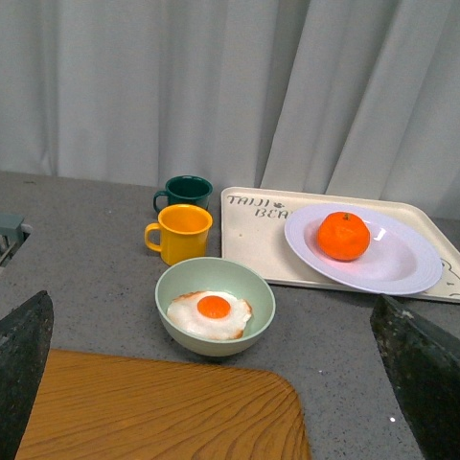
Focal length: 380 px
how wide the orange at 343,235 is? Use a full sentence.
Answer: Measured across, the orange at 343,235 comes to 0.073 meters.
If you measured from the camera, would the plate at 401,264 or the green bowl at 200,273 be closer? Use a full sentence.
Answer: Of the plate at 401,264 and the green bowl at 200,273, the lower depth value goes to the green bowl.
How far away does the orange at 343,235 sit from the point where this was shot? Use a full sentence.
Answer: In camera coordinates, the orange at 343,235 has a depth of 0.550 meters.
